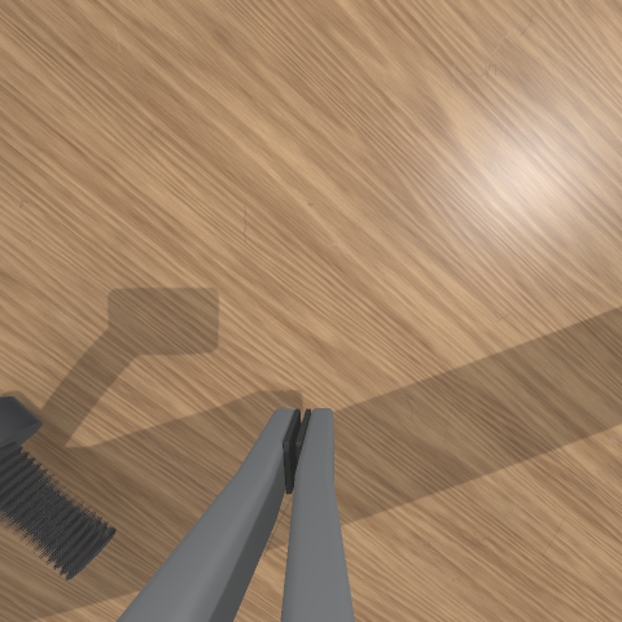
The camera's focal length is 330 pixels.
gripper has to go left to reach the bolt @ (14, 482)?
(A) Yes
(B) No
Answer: (A) Yes
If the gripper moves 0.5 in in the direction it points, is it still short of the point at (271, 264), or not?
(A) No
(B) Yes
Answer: (B) Yes
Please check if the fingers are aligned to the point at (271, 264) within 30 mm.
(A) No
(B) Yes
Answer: (A) No
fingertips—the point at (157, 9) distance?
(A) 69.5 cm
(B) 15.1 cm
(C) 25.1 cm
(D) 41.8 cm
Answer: (B) 15.1 cm
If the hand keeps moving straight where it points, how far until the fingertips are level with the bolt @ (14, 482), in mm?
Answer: 7 mm
